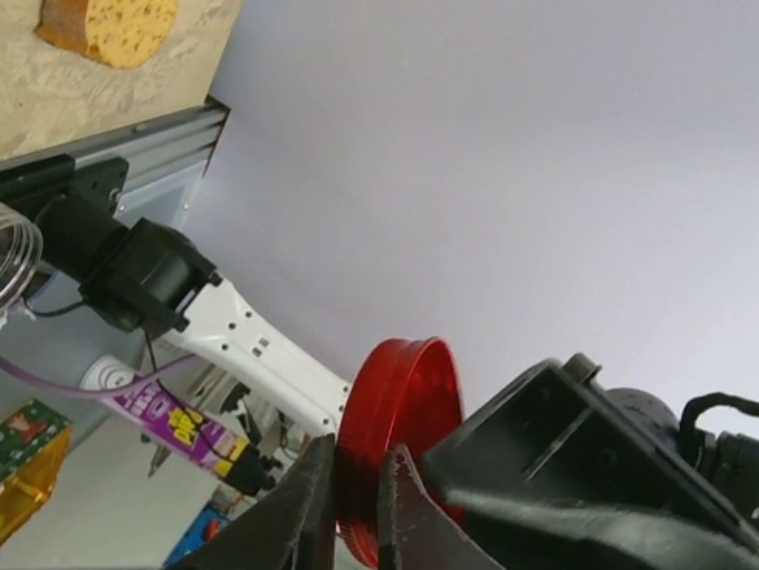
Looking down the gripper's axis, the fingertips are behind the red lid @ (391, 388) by 0.6 centimetres.
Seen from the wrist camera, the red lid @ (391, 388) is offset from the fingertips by 0.8 centimetres to the right.
